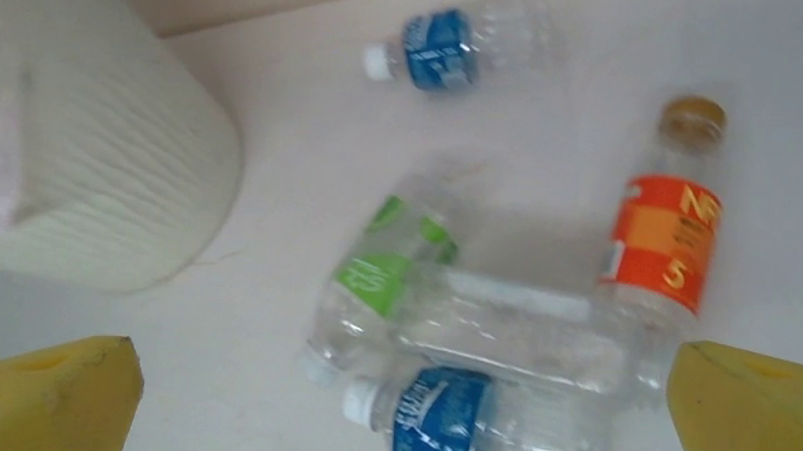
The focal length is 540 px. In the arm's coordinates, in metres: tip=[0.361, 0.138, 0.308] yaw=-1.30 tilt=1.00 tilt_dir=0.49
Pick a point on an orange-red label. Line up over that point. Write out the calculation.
Orange-red label: pixel (667, 218)
Spot straight below the gripper: (545, 437)
Offset right in the image: about 0.089 m
Offset up in the image: about 0.114 m
Image right, in the arm's axes = (cos(yaw), sin(yaw)) = (cos(-1.30), sin(-1.30)) = (0.267, -0.964)
Image up, in the arm's axes = (-sin(yaw), cos(yaw)) = (0.964, 0.267)
Move = offset right * image right + offset up * image up = 0.089 * (0.267, -0.964) + 0.114 * (0.964, 0.267) = (0.134, -0.055) m
Target = tip + move = (0.361, 0.138) + (0.134, -0.055) = (0.495, 0.083) m
Distance to move = sqrt(0.134^2 + (-0.055)^2) = 0.145 m
Lined up already (within 0.02 m)? 0.145 >= 0.02, so no
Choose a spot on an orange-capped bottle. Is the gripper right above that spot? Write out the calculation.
Orange-capped bottle: pixel (655, 266)
Spot straight below the gripper: (545, 437)
Offset right in the image: about 0.076 m
Offset up in the image: about 0.086 m
Image right, in the arm's axes = (cos(yaw), sin(yaw)) = (cos(-1.30), sin(-1.30)) = (0.267, -0.964)
Image up, in the arm's axes = (-sin(yaw), cos(yaw)) = (0.964, 0.267)
Move = offset right * image right + offset up * image up = 0.076 * (0.267, -0.964) + 0.086 * (0.964, 0.267) = (0.103, -0.050) m
Target = tip + move = (0.361, 0.138) + (0.103, -0.050) = (0.464, 0.088) m
Distance to move = sqrt(0.103^2 + (-0.050)^2) = 0.114 m
Lined up (within 0.02 m)? 0.114 >= 0.02, so no
